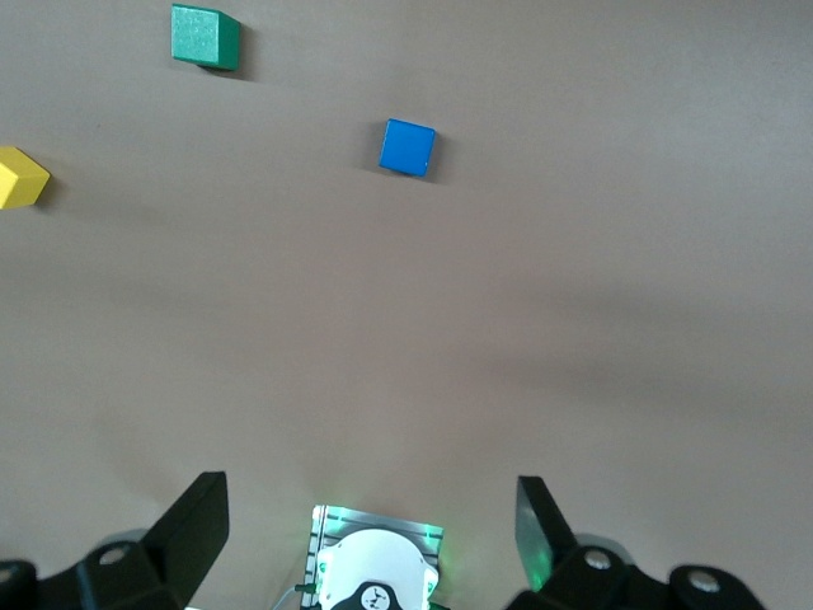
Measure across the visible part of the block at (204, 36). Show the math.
Physical size ≈ 6.6 cm
Edges: (171, 32), (239, 42)
Apparent size = sqrt((239 - 171)^2 + (42 - 32)^2) = 69 px
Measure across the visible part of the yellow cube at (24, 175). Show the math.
Physical size ≈ 6.0 cm
Edges: (24, 154), (24, 205)
Apparent size = 205 - 154 = 51 px
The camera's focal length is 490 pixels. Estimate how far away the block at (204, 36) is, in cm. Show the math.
Depth = focal length * physical size / apparent size = 490 * 6.6 / 69 = 46.9 cm
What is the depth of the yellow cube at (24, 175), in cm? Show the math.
Depth = focal length * physical size / apparent size = 490 * 6.0 / 51 = 57.6 cm
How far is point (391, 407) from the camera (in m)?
0.671
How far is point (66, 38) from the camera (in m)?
0.542
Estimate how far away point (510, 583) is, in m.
0.765
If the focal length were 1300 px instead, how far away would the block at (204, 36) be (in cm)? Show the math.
Depth = focal length * physical size / apparent size = 1300 * 6.6 / 69 = 124.3 cm
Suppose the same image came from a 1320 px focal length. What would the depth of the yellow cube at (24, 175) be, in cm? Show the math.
Depth = focal length * physical size / apparent size = 1320 * 6.0 / 51 = 155.3 cm
